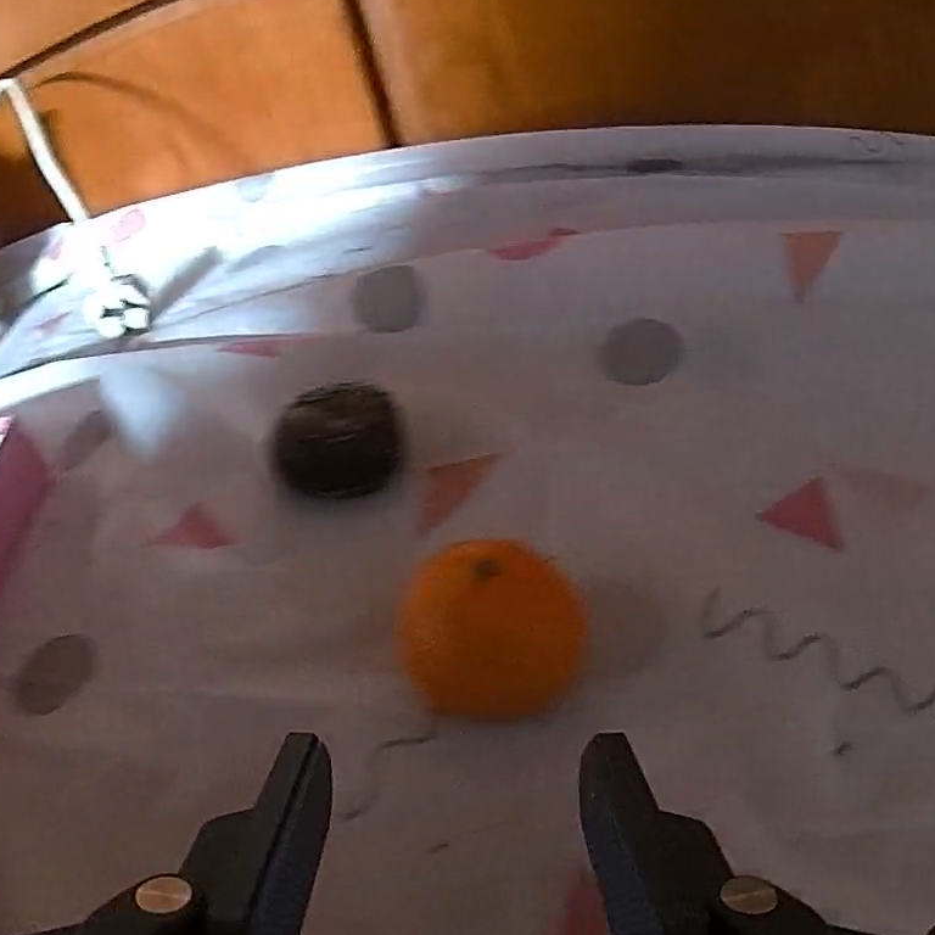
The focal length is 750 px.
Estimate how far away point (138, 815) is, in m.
0.159
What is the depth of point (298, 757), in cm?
10.9
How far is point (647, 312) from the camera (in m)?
0.251
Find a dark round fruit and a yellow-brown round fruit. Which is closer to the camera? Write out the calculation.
Dark round fruit: at (337, 441), depth ~ 21.4 cm
Yellow-brown round fruit: at (493, 622), depth ~ 15.1 cm
Comparison: 15.1 < 21.4
Answer: yellow-brown round fruit
